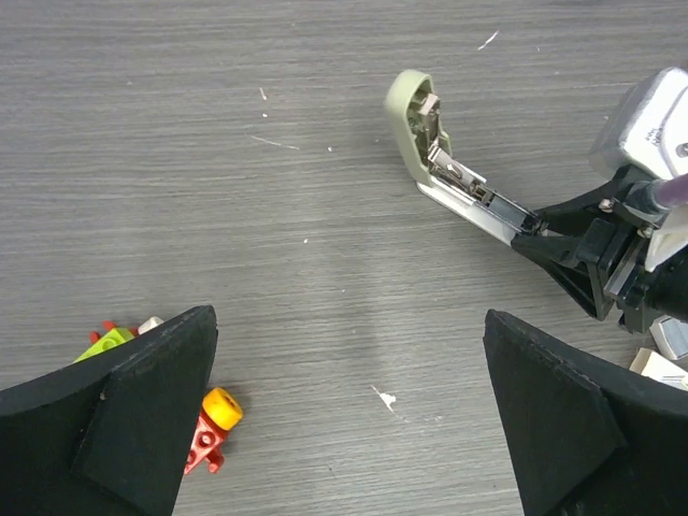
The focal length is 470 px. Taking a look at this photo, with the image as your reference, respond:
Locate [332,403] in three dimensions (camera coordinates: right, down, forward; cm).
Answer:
(-0.8, 10.2, 32.5)

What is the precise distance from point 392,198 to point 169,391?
0.259 metres

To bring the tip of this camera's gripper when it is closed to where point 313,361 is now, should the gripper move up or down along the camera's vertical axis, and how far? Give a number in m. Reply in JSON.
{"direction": "down", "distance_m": 0.055}

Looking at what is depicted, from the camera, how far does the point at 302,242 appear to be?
341mm

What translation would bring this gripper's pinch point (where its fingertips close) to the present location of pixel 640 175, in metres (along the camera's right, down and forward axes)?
(0.109, -0.049, 0.018)

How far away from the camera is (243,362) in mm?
327

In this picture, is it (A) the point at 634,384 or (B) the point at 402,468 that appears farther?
(B) the point at 402,468

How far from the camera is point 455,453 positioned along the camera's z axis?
32.4 centimetres

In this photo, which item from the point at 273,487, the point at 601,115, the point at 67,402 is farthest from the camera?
the point at 601,115

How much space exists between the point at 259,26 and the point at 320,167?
0.406 feet

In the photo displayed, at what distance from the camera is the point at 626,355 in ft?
1.109

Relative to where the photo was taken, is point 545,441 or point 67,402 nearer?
point 67,402

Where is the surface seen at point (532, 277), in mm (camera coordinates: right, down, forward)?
(141, 15, 343)

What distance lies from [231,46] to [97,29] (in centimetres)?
10.3

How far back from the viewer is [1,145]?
34.2cm

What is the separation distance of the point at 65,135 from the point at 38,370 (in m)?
0.169

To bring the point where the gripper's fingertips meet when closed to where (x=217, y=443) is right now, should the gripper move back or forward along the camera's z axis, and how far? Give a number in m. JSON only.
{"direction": "forward", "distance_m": 0.144}

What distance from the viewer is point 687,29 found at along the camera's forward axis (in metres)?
0.378

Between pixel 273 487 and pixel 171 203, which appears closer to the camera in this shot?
pixel 273 487

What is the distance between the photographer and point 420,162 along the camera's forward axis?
0.300 m

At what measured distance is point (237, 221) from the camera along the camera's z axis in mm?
341

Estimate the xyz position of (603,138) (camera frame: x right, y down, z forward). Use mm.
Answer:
(105, -48, 183)

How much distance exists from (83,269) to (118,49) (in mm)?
169

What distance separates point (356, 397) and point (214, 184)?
18.5 centimetres

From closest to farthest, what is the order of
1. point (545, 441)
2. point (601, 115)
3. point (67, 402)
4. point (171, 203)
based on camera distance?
point (67, 402), point (545, 441), point (171, 203), point (601, 115)

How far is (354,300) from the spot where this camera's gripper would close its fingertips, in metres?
0.187

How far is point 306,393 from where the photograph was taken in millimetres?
326
